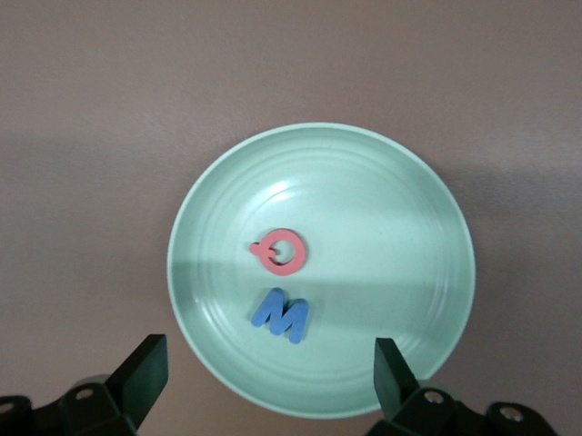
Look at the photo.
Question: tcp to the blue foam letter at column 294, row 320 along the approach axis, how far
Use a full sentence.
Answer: The forward distance from the fingertips along the approach axis to the blue foam letter at column 294, row 320 is 8.5 cm.

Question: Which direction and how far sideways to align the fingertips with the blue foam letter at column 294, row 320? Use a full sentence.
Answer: To line the gripper up with the blue foam letter at column 294, row 320, it needs to move 1.0 cm right.

